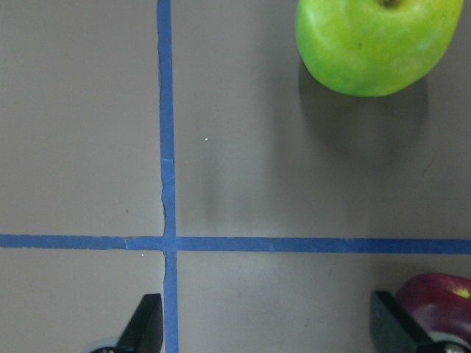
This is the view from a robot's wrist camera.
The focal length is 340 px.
The sideways direction that takes the gripper toward the maroon apple at (441, 301) is right.
The gripper lines up with the green apple at (375, 44) by moving to the right.
In image terms, the vertical direction the maroon apple at (441, 301) must move to reach the green apple at (375, 44) is up.
